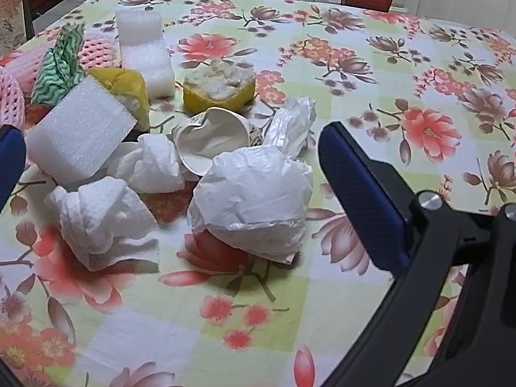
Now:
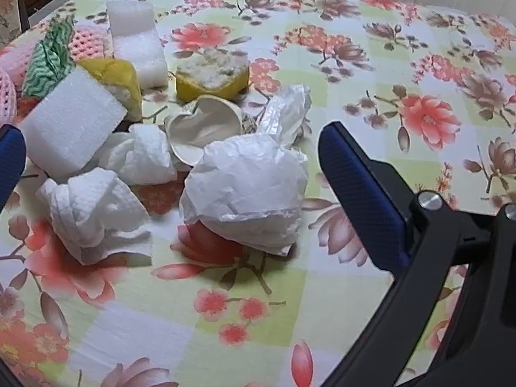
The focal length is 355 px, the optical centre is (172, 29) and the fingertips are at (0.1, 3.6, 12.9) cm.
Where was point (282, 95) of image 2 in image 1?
[288, 107]
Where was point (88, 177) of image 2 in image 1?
[98, 185]
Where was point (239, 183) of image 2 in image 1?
[247, 194]
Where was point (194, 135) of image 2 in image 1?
[202, 145]
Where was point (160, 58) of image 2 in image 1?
[167, 68]
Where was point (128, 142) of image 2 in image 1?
[137, 151]
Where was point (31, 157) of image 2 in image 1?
[39, 163]
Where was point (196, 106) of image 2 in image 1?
[204, 118]
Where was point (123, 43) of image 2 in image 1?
[131, 52]
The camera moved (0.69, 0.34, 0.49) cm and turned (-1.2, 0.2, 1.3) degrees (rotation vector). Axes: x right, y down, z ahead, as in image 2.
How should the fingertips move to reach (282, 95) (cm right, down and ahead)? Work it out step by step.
Same point in image 1: (288, 107)
Lens distortion: small
With the camera's turn undone = (288, 107) rotated by (1.2, -0.2, -1.3) degrees = (288, 97)
Shift in x = 288 - 282 = 6 px, too small to triangulate
Estimated depth: about 24.1 cm
Right of the camera: about 7.8 cm
Down from the camera: about 4.7 cm
Offset = (right, down, depth) - fingertips = (7.8, 4.7, 24.1) - (0.1, 3.6, 12.9) = (7.7, 1.1, 11.2) cm
Would the fingertips close on that exact spot? no
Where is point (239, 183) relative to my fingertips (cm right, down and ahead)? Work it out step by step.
Same point in image 1: (247, 194)
Lens distortion: too large to triangulate
Estimated depth: about 18.4 cm
Right of the camera: about 3.8 cm
Down from the camera: about 8.7 cm
Offset = (right, down, depth) - fingertips = (3.8, 8.7, 18.4) - (0.1, 3.6, 12.9) = (3.7, 5.1, 5.5) cm
Would the fingertips close on that exact spot? no
